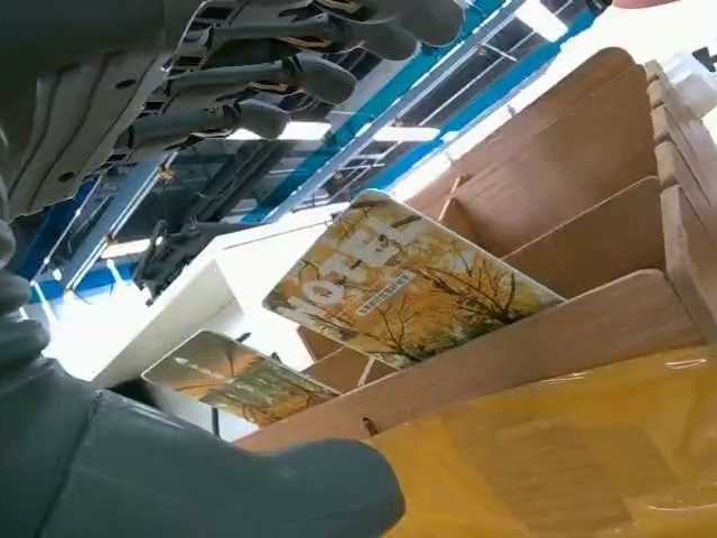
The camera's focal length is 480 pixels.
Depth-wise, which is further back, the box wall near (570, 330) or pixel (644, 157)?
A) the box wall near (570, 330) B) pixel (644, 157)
B
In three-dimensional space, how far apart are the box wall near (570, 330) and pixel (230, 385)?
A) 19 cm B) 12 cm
B
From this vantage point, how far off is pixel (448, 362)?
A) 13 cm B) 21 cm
A
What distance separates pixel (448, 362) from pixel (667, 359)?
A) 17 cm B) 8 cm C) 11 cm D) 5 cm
D
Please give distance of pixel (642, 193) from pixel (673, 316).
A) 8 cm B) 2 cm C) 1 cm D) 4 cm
D
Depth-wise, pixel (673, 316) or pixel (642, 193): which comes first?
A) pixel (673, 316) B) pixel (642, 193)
A
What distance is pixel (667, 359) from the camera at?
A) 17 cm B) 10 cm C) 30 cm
B
